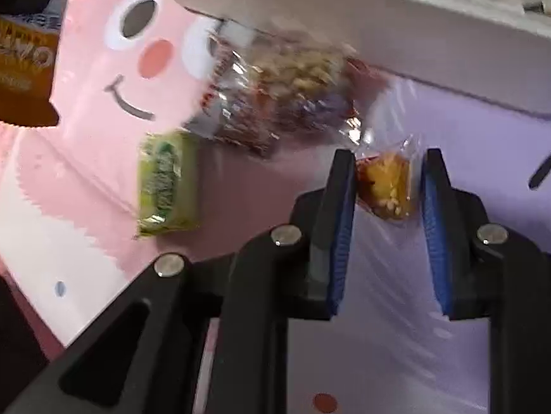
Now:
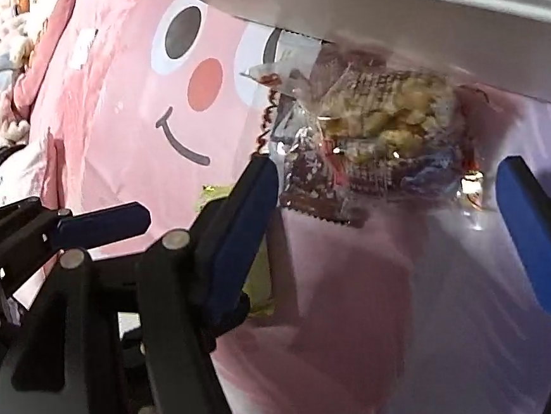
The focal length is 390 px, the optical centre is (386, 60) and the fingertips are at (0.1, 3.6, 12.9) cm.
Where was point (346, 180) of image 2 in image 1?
[267, 115]
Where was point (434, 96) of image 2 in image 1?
[330, 59]
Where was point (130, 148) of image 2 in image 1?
[75, 108]
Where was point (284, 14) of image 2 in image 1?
[229, 2]
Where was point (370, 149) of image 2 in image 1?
[287, 91]
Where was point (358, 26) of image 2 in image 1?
[284, 13]
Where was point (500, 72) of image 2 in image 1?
[374, 48]
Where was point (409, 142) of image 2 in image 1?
[312, 87]
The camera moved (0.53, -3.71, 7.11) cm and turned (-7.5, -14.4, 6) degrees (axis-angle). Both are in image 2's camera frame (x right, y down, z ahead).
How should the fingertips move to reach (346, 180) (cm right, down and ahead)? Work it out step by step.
In image 1: (267, 115)
Lens distortion: small
Corrected for the turn = (267, 115) rotated by (7.5, 14.4, -6) degrees = (373, 69)
Parallax in y = 69 - 180 = -111 px
Pixels from centre = 69 - 60 = 9 px
Depth = (focal length × move down - pixels from centre × move ahead) / parallax = (390 × (-3.71) - 9 × 7.11) / (-111) = (-1446.9 - 63.99) / (-111) = -1510.89 / (-111) = 13.6 cm
Right of the camera = (x - centre x) × depth / focal length = (346 - 386) × 13.6 / 390 = -1.4 cm
Down from the camera = (y - centre y) × depth / focal length = (180 - 60) × 13.6 / 390 = 4.2 cm
Offset = (right, down, depth) - fingertips = (-1.4, 4.2, 13.6) - (0.1, 3.6, 12.9) = (-1.5, 0.6, 0.7) cm
Between the fingers? yes
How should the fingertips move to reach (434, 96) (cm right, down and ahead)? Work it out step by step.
In image 1: (330, 59)
Lens distortion: small
Corrected for the turn = (330, 59) rotated by (7.5, 14.4, -6) degrees = (426, 8)
Parallax in y = 8 - 96 = -88 px
Pixels from centre = 8 - 60 = -52 px
Depth = (focal length × move down - pixels from centre × move ahead) / parallax = (390 × (-3.71) - (-52) × 7.11) / (-88) = (-1446.9 - (-369.72)) / (-88) = -1077.18 / (-88) = 12.2 cm
Right of the camera = (x - centre x) × depth / focal length = (434 - 386) × 12.2 / 390 = 1.5 cm
Down from the camera = (y - centre y) × depth / focal length = (96 - 60) × 12.2 / 390 = 1.1 cm
Offset = (right, down, depth) - fingertips = (1.5, 1.1, 12.2) - (0.1, 3.6, 12.9) = (1.4, -2.5, -0.7) cm
Between the fingers? no
